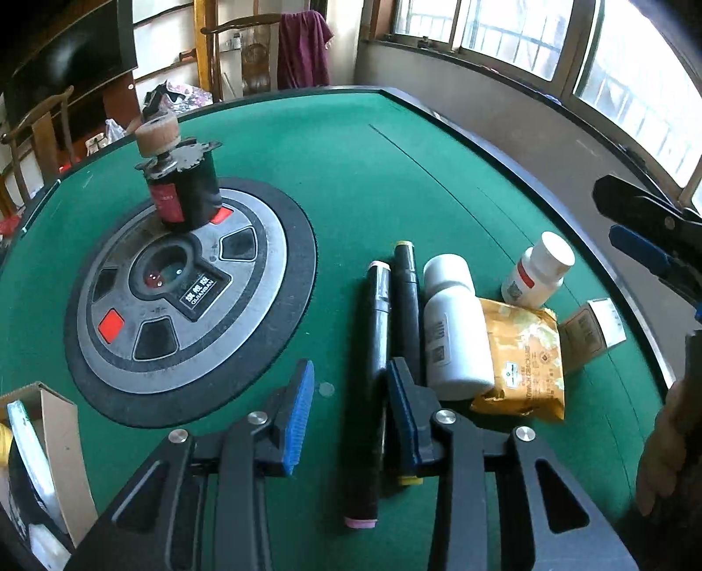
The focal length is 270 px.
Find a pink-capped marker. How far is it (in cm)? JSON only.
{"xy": [373, 395], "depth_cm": 11.6}
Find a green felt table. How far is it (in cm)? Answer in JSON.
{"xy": [395, 166], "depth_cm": 26.6}
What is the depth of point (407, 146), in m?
0.30
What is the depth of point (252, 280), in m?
0.17
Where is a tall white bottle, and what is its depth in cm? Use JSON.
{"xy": [452, 324], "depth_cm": 12.4}
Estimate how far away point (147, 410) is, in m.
0.11
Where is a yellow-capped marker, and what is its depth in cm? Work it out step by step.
Pixel: (405, 307)
Endpoints: (392, 313), (420, 312)
Span in the image = √((420 − 392)² + (313 − 312)²) = 28 px
Real span ≈ 1.5 cm
Depth = focal length × real span ÷ span in the image = 270 × 1.5 ÷ 28 = 14.5 cm
